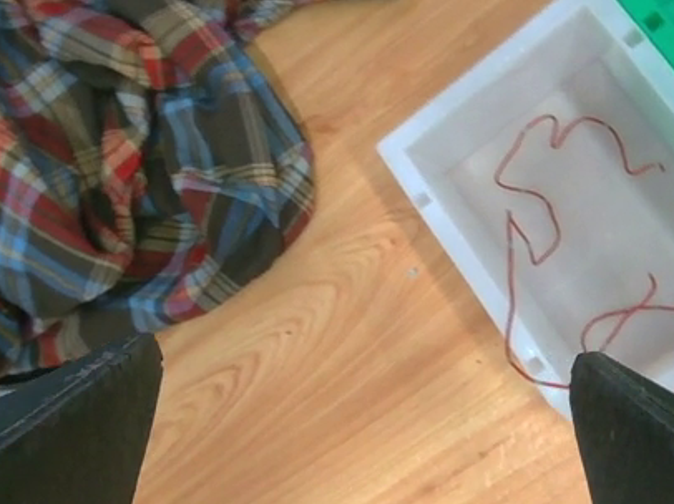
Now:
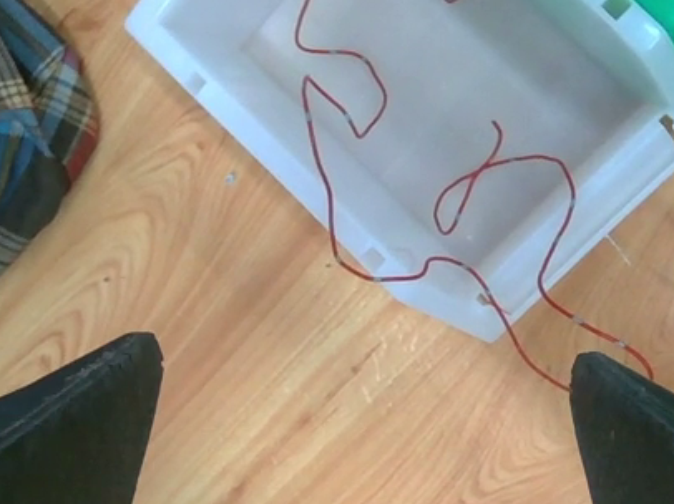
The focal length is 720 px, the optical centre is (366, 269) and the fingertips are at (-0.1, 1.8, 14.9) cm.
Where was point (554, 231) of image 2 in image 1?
out of view
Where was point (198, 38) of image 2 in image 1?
[425, 163]
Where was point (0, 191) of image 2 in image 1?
[231, 245]
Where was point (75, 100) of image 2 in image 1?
[303, 186]
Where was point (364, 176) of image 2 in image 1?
[527, 294]
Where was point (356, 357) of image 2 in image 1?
[485, 444]
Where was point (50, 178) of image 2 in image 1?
[272, 243]
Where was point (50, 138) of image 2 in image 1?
[279, 212]
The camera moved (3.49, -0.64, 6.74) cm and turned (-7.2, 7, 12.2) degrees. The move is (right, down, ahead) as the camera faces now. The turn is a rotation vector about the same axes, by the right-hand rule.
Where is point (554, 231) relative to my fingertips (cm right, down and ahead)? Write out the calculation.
In image 1: out of view, so can't triangulate
Depth by eye ≈ 26.8 cm
Right of the camera = (x - centre x) × depth / focal length = (554 - 366) × 26.8 / 720 = 7.0 cm
Down from the camera = (y - centre y) × depth / focal length = (231 - 269) × 26.8 / 720 = -1.4 cm
Offset = (right, down, depth) - fingertips = (7.0, -1.4, 26.8) - (-0.1, 1.8, 14.9) = (7.1, -3.2, 11.9) cm
Between the fingers? no
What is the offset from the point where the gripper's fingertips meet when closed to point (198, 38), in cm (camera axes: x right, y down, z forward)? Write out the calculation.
In image 1: (425, 163)
Lens distortion: small
Corrected for the turn = (425, 163) rotated by (7.2, -7, -12.2) degrees = (304, 68)
Disparity in x = 304 - 198 = 106 px
Pixels from centre = 304 - 366 = -62 px
Depth = (focal length × move right - pixels from centre × move ahead) / disparity = (720 × 3.49 - (-62) × 6.74) / 106 = (2512.8 - (-417.88)) / 106 = 2930.68 / 106 = 27.6 cm
Right of the camera = (x - centre x) × depth / focal length = (198 - 366) × 27.6 / 720 = -6.4 cm
Down from the camera = (y - centre y) × depth / focal length = (38 - 269) × 27.6 / 720 = -8.9 cm
Offset = (right, down, depth) - fingertips = (-6.4, -8.9, 27.6) - (-0.1, 1.8, 14.9) = (-6.3, -10.7, 12.7) cm
Between the fingers? no
